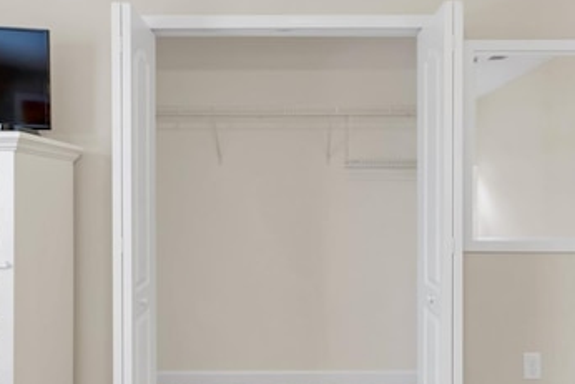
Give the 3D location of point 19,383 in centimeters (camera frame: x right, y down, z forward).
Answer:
(-102, 73, 209)

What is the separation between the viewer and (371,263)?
372 centimetres

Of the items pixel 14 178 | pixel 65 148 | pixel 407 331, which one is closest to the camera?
pixel 14 178

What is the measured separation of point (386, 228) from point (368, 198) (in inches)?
9.4

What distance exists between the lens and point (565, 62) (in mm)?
2646

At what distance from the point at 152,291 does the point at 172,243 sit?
3.60 feet

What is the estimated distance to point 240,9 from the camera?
2.70 meters

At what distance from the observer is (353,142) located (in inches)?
147

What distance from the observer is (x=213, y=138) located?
373 cm

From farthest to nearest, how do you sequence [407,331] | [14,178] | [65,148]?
[407,331] → [65,148] → [14,178]

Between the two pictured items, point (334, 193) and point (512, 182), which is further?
point (334, 193)

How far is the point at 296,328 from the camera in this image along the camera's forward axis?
3695 millimetres

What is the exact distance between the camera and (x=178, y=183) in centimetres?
374

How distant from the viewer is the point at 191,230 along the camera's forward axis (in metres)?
3.74

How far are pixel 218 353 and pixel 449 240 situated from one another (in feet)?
6.63

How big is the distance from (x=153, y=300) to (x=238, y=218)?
3.78ft

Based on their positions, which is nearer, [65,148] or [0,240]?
[0,240]

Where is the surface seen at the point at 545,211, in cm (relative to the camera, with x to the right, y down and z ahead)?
(124, 10, 262)

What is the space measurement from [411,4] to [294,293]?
1965 millimetres

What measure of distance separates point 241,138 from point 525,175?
1840 mm

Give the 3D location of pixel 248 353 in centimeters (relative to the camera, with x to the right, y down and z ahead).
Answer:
(-26, 109, 368)

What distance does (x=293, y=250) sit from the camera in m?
3.73

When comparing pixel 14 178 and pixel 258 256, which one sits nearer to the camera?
pixel 14 178
